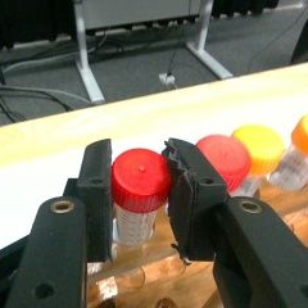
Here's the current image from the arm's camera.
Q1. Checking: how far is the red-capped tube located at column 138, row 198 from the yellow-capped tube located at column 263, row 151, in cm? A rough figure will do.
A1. 6

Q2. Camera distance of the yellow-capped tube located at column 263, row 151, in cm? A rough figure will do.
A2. 11

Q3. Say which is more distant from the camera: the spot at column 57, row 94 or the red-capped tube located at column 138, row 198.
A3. spot at column 57, row 94

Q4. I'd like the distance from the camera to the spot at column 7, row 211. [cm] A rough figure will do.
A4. 22

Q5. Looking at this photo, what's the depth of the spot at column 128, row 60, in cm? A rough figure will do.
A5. 174

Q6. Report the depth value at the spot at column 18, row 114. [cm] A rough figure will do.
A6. 129

